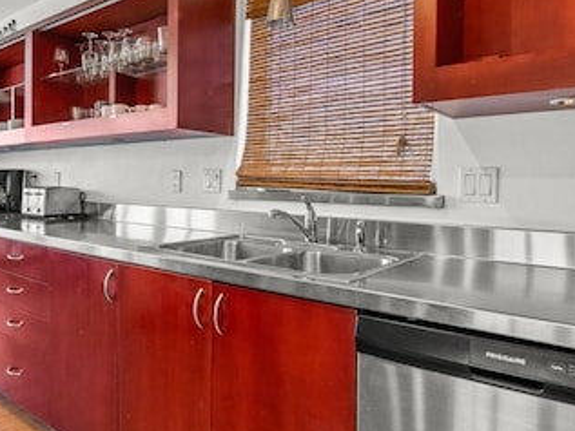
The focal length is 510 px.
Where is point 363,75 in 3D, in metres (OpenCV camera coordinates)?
(0.28, -0.52, 1.89)

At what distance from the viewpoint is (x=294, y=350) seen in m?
1.30

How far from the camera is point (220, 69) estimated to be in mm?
2258

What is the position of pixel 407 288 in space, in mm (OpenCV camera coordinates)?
(272, 166, 1218)

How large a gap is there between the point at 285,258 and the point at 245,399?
564 mm

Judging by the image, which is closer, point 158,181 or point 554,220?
point 554,220

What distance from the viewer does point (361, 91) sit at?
1.90 meters

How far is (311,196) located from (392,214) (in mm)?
329

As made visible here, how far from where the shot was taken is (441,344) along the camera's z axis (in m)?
1.09

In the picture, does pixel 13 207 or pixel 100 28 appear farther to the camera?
pixel 13 207

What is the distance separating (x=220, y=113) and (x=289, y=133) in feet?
1.17

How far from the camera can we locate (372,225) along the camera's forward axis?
185 cm

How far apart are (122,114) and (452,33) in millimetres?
1540

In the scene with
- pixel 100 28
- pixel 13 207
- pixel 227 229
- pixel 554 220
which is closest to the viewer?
pixel 554 220

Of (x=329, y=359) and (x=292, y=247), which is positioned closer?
(x=329, y=359)

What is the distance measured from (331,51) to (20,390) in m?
1.97

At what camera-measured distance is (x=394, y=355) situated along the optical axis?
1147 millimetres

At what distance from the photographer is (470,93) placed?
1324 millimetres

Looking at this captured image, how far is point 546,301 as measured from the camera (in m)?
1.14

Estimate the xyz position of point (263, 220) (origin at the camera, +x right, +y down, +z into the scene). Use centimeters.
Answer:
(-10, 1, 213)

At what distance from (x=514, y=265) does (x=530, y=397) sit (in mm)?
630

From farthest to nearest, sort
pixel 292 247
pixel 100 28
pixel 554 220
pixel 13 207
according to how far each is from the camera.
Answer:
pixel 13 207 → pixel 100 28 → pixel 292 247 → pixel 554 220

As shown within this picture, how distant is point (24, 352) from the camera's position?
218 cm
